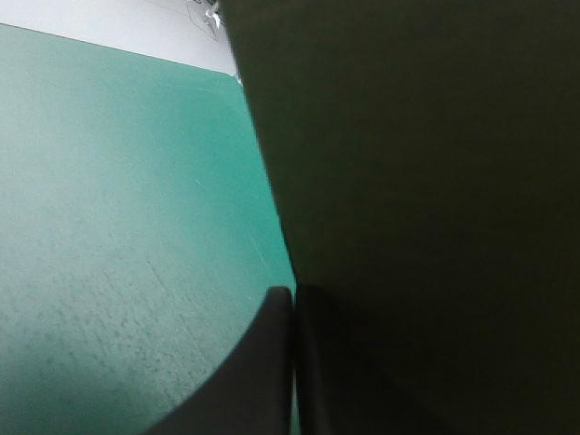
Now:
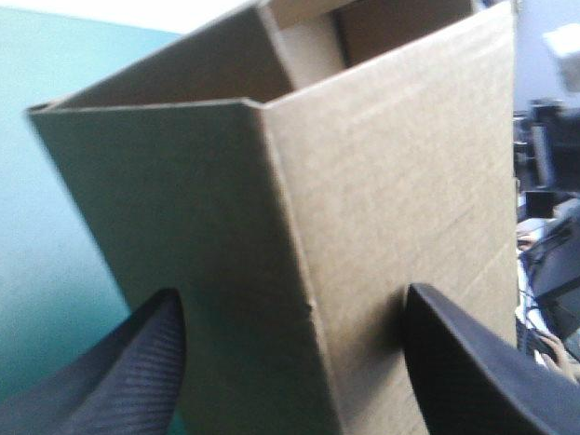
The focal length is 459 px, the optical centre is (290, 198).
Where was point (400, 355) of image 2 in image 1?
on the gripper
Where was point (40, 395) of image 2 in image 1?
on the gripper
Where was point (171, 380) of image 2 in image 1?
on the gripper
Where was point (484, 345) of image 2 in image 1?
on the gripper
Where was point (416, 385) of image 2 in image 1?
on the gripper
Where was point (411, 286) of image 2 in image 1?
on the gripper
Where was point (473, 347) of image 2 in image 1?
on the gripper
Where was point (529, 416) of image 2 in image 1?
on the gripper
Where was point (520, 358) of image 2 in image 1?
on the gripper
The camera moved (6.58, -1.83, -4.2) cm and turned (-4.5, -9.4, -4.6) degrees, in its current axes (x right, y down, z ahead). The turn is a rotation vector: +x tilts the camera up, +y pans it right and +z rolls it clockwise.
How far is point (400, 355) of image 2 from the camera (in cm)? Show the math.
Same point in image 1: it moves with the camera, so can't triangulate
Depth by eye ≈ 12.4 cm
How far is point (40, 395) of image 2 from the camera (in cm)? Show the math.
Same point in image 1: it moves with the camera, so can't triangulate
Depth by eye ≈ 7.2 cm
